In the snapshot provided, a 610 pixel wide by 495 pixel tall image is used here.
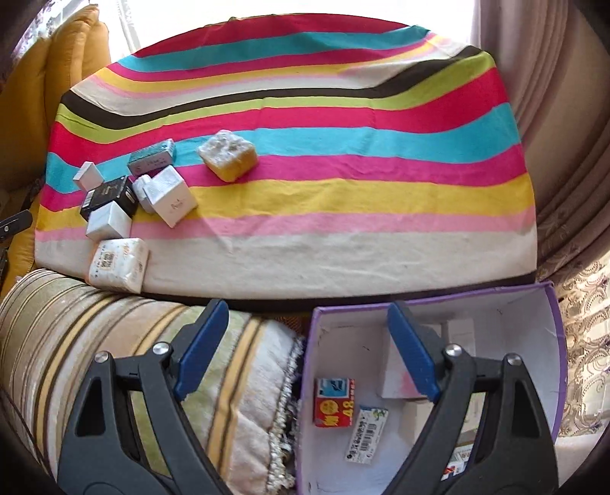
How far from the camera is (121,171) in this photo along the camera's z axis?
0.910ft

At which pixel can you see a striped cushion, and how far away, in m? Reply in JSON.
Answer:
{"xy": [127, 330], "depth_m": 0.126}

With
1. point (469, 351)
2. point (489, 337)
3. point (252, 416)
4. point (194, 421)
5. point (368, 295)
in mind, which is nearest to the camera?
point (194, 421)

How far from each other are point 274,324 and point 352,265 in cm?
8.3

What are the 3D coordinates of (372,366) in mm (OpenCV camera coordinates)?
(76, 154, 241)

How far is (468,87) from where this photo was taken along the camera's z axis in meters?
0.246

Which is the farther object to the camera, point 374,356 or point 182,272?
point 374,356

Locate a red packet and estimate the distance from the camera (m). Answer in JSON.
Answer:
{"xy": [333, 401], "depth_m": 0.201}

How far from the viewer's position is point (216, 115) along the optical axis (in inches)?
13.08

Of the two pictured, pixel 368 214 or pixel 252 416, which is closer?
pixel 252 416

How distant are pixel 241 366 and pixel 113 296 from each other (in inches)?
6.20

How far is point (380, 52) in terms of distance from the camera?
1.318ft

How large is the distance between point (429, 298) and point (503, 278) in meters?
0.104

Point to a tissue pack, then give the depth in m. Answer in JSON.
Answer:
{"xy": [119, 264], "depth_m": 0.166}

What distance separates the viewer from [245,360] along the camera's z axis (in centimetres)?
13.9

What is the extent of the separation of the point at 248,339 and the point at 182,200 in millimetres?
149

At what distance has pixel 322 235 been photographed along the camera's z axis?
0.211 meters

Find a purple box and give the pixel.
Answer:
(556, 342)

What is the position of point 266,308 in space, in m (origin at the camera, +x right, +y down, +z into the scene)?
(-0.035, 0.060, 0.187)

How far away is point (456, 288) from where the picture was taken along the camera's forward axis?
0.180 m

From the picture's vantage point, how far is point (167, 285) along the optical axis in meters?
0.188
